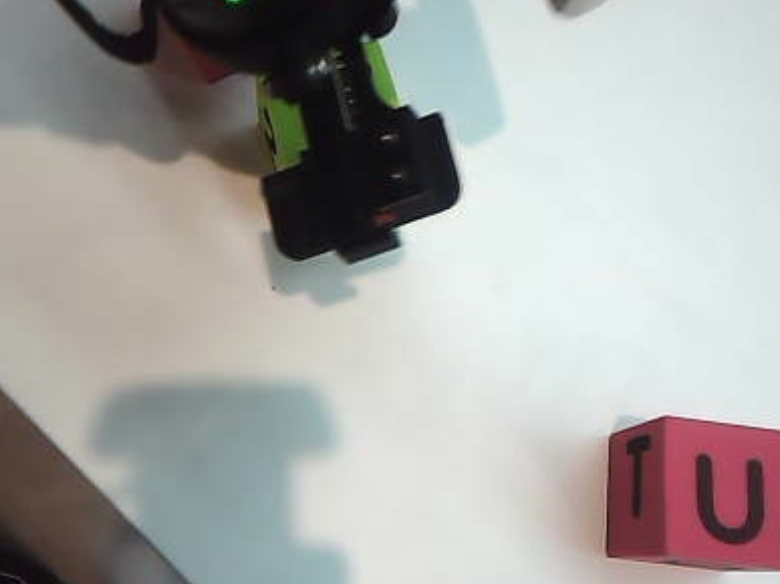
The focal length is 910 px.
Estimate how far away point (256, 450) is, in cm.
36.8
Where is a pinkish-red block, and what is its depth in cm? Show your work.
Pixel: (698, 488)
Edges: (702, 421), (702, 566)
Size in the image = 566 - 421 = 145 px
Physical size: about 5.2 cm
Distance = focal length * physical size / size in the image = 910 * 5.2 / 145 = 32.6 cm
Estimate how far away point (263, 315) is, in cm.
38.4
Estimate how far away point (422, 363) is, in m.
0.386
